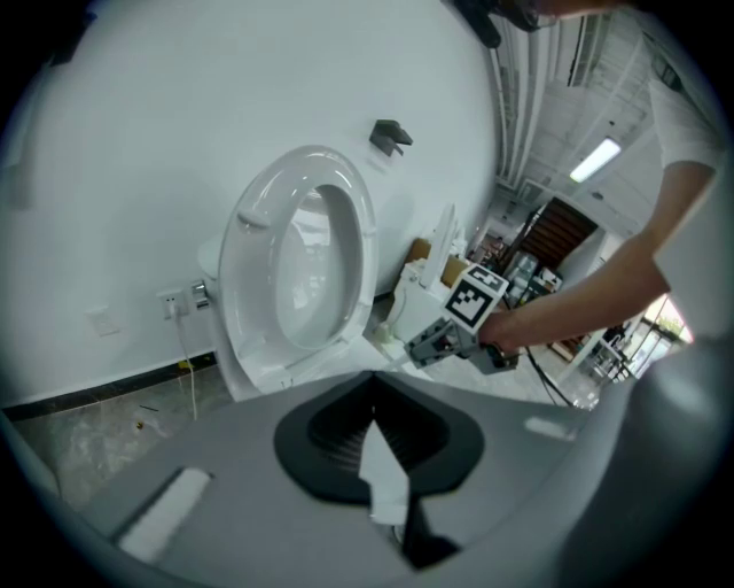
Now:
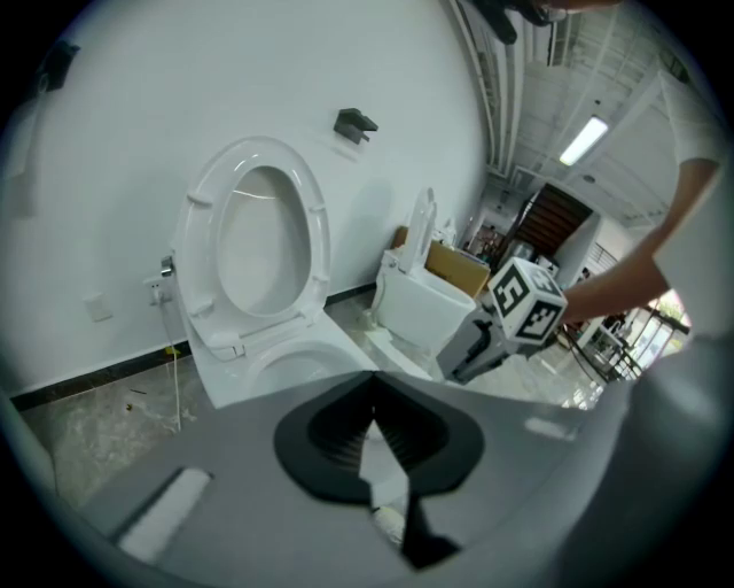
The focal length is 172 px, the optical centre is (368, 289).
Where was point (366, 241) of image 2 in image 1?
[385, 253]
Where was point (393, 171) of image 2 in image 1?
[417, 184]
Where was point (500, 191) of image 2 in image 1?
[507, 201]
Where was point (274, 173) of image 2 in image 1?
[332, 192]
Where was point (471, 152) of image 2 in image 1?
[485, 164]
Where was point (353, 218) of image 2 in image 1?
[377, 231]
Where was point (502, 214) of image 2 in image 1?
[508, 224]
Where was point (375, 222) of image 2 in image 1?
[395, 234]
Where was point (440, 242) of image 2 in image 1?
[456, 256]
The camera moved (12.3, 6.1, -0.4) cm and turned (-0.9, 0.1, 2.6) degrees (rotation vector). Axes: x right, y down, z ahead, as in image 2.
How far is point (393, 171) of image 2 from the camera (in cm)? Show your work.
Match in image 1: (417, 184)
Lens distortion: too large to triangulate
Estimated depth ≈ 102.0 cm
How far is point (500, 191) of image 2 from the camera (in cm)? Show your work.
Match in image 1: (507, 201)
Lens distortion: too large to triangulate
Estimated depth ≈ 404.2 cm
